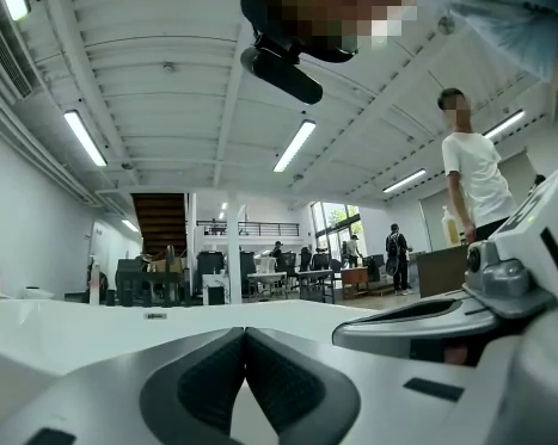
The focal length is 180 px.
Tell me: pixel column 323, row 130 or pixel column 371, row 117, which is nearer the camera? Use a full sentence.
Out of pixel column 323, row 130 and pixel column 371, row 117, closest to the camera is pixel column 371, row 117.

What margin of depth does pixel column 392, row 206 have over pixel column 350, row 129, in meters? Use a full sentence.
Relative to pixel column 350, row 129, pixel column 392, row 206 is further back by 2.82 meters.

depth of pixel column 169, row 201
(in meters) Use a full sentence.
Seen from the camera, pixel column 169, row 201 lies at a depth of 3.79 meters.

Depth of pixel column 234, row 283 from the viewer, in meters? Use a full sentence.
Seen from the camera, pixel column 234, row 283 lies at a depth of 3.27 meters.

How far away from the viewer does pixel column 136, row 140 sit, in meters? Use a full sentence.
The camera's distance to pixel column 136, row 140 comes out to 2.21 meters.

